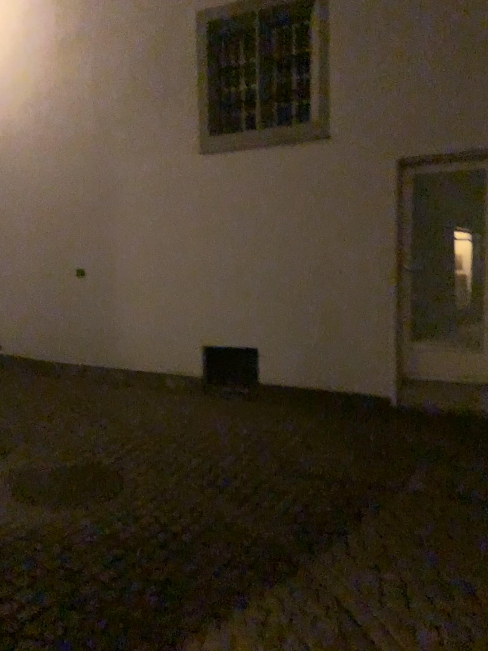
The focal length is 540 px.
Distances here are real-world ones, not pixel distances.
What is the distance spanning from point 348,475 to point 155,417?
186cm

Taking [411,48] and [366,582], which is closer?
[366,582]

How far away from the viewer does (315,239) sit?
15.6 ft

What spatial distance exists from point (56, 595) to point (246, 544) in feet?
3.10

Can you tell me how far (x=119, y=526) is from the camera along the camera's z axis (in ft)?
9.72

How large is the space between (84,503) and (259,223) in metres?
2.83

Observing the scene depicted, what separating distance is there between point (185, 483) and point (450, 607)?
181 centimetres

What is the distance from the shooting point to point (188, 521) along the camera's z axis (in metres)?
3.05

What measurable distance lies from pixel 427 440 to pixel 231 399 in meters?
1.75

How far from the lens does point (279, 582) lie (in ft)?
8.07

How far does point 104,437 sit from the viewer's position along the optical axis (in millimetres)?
4309

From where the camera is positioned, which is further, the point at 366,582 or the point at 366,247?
the point at 366,247

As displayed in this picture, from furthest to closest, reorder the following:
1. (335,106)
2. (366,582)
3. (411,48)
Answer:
(335,106) → (411,48) → (366,582)

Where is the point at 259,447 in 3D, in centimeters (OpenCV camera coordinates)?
(12, 96, 403)

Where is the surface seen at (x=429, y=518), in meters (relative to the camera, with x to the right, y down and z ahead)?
(1.04, 1.11, 3.00)

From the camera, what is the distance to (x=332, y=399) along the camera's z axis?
480cm

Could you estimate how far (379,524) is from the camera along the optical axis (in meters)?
2.98

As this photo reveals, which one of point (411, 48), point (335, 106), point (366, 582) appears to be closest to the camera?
point (366, 582)

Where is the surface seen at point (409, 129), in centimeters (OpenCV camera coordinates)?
(134, -152, 435)

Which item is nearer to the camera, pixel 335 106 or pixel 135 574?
pixel 135 574

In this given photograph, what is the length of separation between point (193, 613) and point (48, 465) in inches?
77.9

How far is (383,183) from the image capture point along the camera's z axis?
4.47 meters

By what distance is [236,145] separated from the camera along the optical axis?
4.95m
